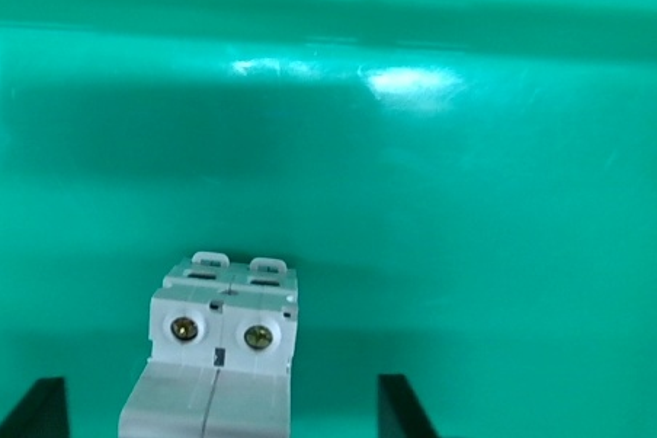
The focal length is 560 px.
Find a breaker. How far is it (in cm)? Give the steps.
Pixel: (212, 415)
Opposite edges: (132, 389), (290, 399)
Size in the image = √((290 - 132)² + (399 - 389)²) = 158 px
True size ≈ 3.6 cm
Depth = focal length · true size / size in the image = 560 · 3.6 / 158 = 12.8 cm
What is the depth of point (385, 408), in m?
0.138
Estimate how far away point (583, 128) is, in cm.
16.2
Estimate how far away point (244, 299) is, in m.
0.141
